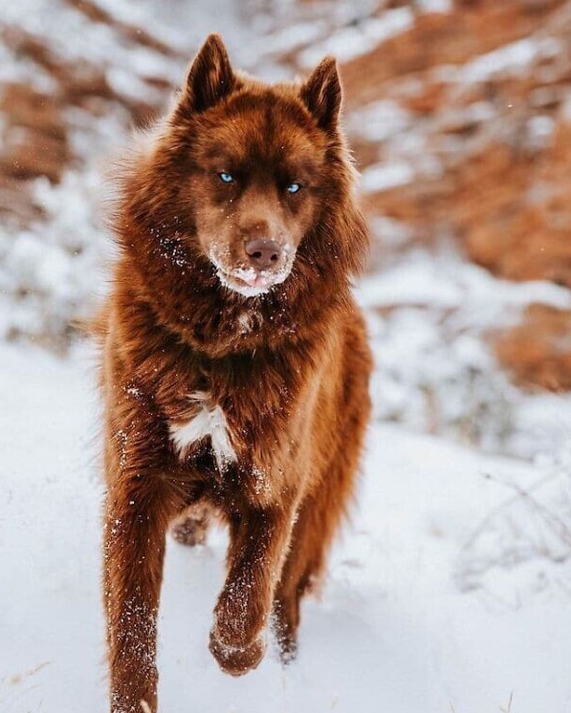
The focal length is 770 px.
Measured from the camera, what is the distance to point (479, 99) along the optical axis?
15.2m

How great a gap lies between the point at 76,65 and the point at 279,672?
49.9ft

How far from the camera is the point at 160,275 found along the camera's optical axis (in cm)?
304

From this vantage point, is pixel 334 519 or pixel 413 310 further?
pixel 413 310

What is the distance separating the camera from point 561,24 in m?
14.1

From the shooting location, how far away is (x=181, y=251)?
3.06 m

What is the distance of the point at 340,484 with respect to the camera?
4371mm

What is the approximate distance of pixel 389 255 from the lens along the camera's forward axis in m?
15.0

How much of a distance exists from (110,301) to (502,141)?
41.5 feet

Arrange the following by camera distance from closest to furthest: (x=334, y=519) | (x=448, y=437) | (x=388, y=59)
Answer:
(x=334, y=519), (x=448, y=437), (x=388, y=59)

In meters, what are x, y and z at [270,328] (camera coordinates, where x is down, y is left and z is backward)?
(-0.11, 0.06, -3.14)

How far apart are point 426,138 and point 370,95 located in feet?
6.46

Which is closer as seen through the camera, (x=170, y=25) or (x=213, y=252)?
(x=213, y=252)

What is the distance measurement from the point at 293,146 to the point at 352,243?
52 centimetres

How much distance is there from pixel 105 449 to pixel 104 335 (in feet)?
2.34

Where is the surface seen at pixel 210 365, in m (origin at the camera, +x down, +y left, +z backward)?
(0.04, 0.30, -3.07)

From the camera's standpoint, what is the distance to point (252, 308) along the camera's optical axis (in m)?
3.11

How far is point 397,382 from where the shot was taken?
11.2 m

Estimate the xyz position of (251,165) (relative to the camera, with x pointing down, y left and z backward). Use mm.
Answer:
(-745, 135, -3005)

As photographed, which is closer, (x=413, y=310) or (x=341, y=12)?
(x=413, y=310)

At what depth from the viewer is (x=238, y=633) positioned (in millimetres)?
2943

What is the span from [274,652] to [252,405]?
1564mm

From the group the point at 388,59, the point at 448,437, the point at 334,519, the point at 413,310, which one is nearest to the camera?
the point at 334,519
